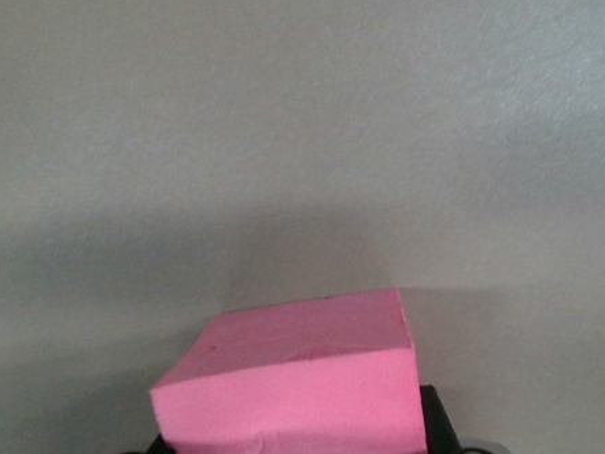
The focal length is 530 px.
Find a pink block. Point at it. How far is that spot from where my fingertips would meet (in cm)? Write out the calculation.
Where the fingertips would meet: pixel (313, 408), depth ≈ 16.4 cm
Pink block: pixel (288, 412), depth ≈ 11.4 cm
Forward = object depth - fingertip depth = 11.4 - 16.4 = -5.0 cm
Right of the fingertips ≈ -0.2 cm
Down from the fingertips ≈ -1.7 cm
Total distance = √(forward² + right² + down²) = √((-5.0)² + (-0.2)² + (-1.7)²) = 5.3 cm
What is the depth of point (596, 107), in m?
0.162
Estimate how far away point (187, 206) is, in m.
0.171
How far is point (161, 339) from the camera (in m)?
0.176
